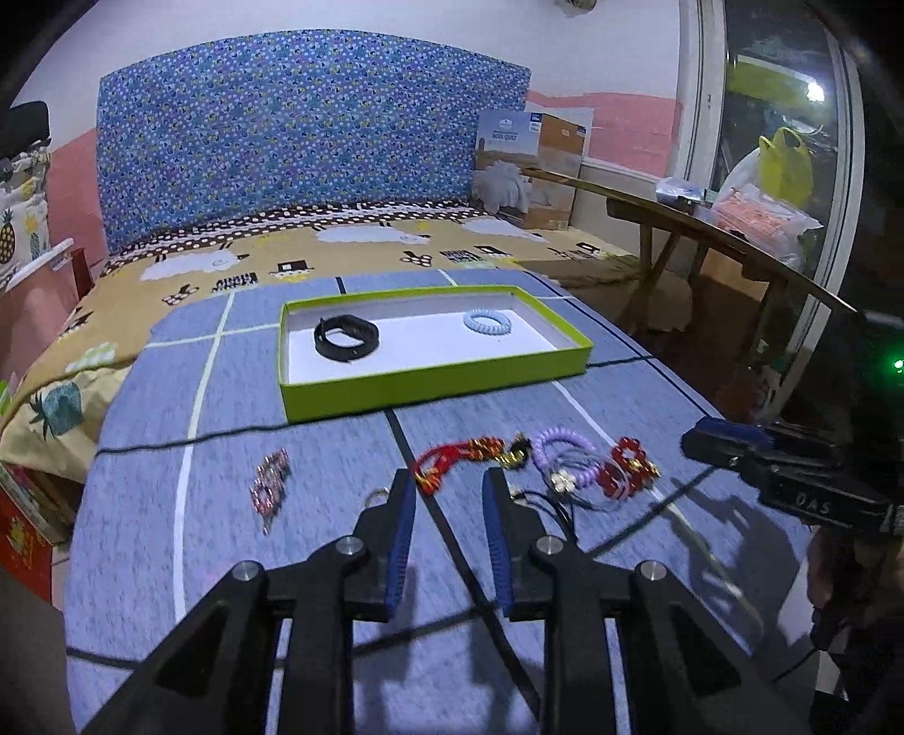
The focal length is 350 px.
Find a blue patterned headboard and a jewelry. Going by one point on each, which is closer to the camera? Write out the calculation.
Blue patterned headboard: pixel (233, 126), depth ≈ 83.5 cm
Jewelry: pixel (503, 325), depth ≈ 37.7 cm
Comparison: 37.7 < 83.5
Closer to the camera: jewelry
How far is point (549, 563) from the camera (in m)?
0.07
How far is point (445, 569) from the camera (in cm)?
16.3
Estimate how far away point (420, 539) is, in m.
0.18
